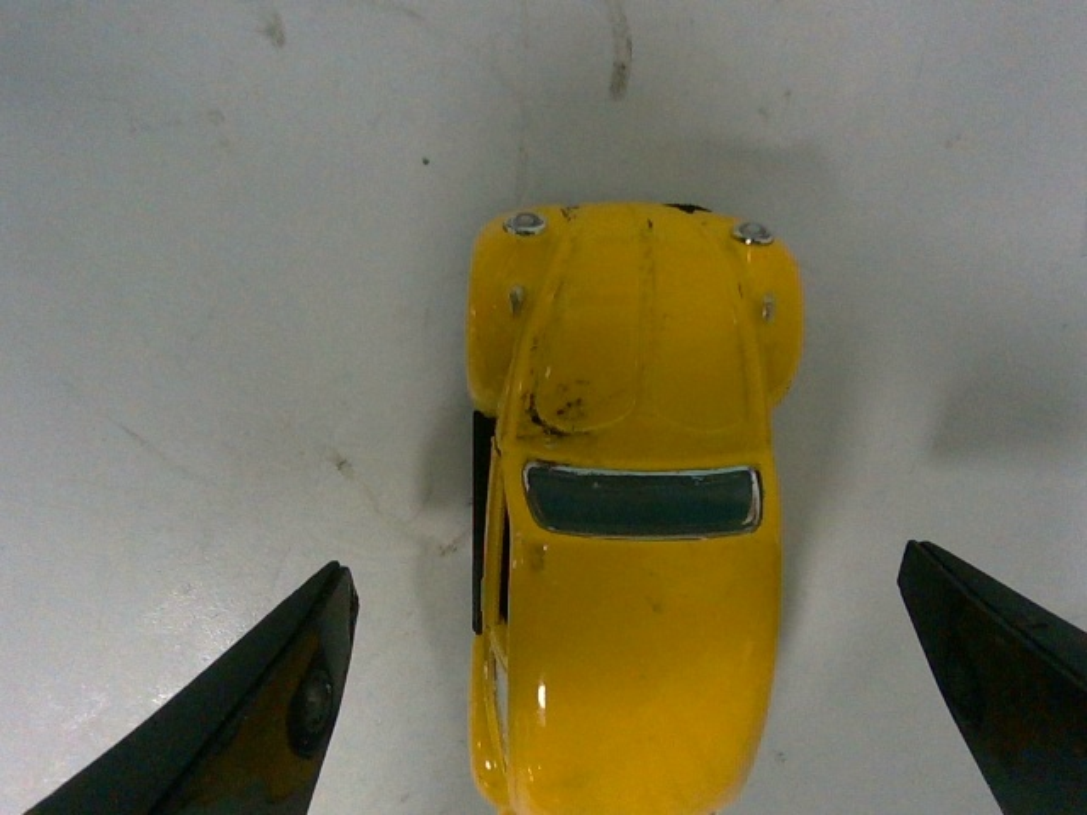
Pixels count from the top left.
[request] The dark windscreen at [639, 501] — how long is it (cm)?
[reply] Approx. 2.9 centimetres.
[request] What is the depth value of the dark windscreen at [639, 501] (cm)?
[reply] Approx. 8.1 centimetres.
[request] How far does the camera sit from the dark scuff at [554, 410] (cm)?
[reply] Approx. 8.2 centimetres.
